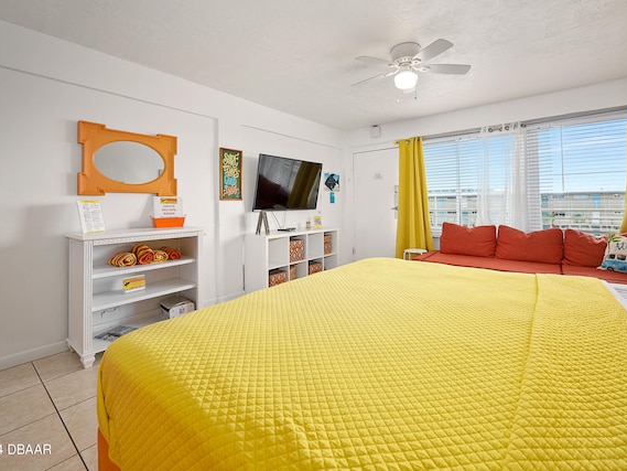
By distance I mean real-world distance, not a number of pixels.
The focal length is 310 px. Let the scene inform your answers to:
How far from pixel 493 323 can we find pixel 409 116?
385cm

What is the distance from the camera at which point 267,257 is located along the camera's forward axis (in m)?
3.48

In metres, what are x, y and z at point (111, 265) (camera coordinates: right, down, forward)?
(-1.63, 0.24, 2.47)

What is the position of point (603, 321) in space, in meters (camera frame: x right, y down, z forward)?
(1.06, 0.31, 1.11)

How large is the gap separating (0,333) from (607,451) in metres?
3.19

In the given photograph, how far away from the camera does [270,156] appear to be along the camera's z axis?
372cm

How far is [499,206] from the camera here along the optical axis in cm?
386

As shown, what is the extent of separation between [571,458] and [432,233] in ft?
13.7

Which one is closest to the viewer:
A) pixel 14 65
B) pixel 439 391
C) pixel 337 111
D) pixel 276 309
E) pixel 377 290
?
pixel 439 391

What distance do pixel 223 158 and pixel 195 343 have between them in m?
2.80

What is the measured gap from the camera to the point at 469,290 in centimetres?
157

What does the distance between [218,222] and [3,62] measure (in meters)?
1.99

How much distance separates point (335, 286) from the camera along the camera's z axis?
1.69m

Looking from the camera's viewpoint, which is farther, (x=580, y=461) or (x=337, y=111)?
(x=337, y=111)

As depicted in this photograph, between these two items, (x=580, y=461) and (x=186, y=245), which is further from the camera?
(x=186, y=245)

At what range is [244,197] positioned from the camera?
12.2ft

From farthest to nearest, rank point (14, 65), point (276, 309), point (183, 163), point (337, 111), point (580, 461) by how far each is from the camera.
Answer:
point (337, 111) → point (183, 163) → point (14, 65) → point (276, 309) → point (580, 461)

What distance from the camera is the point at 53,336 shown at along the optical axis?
7.81ft

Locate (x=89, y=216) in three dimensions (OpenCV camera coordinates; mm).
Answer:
(-1719, -144, 2356)

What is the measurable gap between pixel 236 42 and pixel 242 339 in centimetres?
235

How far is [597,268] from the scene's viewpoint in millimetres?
2888

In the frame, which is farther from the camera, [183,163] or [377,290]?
[183,163]

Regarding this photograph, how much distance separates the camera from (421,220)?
4327 mm
